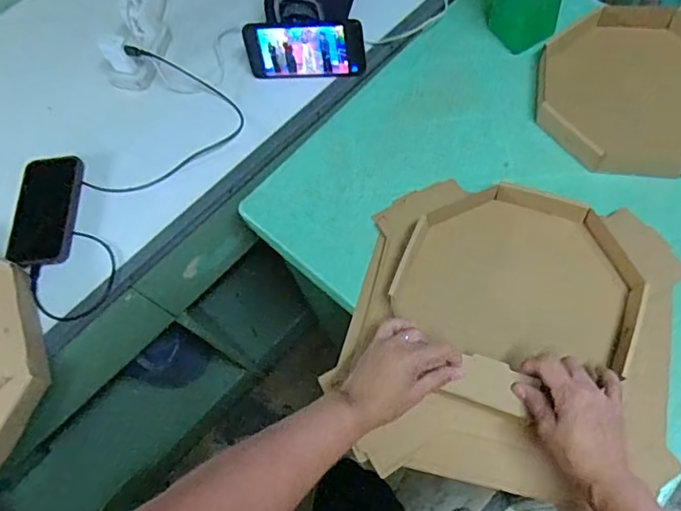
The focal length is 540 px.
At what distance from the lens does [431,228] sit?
2.122 feet

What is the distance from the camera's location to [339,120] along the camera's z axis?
0.760 m

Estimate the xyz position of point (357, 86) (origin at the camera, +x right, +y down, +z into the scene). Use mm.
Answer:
(26, -245, 779)

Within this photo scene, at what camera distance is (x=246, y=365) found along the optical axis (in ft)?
4.155

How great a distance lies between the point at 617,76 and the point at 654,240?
0.315 m

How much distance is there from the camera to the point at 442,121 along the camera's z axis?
0.749m

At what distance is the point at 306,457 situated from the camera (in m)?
0.431

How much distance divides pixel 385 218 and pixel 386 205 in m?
0.030

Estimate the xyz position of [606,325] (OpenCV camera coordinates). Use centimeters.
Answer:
(29.5, 7.8, 57.7)

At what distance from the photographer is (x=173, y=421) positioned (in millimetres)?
1264

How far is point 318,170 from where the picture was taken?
73.2 cm

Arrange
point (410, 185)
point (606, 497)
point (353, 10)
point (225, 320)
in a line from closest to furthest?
point (606, 497), point (410, 185), point (353, 10), point (225, 320)

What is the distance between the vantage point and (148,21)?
2.682 feet

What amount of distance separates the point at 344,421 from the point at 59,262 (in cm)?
46.5

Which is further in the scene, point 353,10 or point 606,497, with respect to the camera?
point 353,10

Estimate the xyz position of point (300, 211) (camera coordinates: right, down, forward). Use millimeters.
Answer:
(-51, -57, 712)

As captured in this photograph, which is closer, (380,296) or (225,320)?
(380,296)

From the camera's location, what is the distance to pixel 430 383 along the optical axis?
52.2cm

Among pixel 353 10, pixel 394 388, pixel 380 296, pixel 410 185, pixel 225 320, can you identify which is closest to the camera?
pixel 394 388

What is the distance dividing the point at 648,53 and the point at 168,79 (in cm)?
71.0

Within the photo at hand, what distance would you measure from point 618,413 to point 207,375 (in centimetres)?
96.4

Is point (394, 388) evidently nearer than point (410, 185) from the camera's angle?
Yes

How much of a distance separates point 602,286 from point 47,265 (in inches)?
26.99
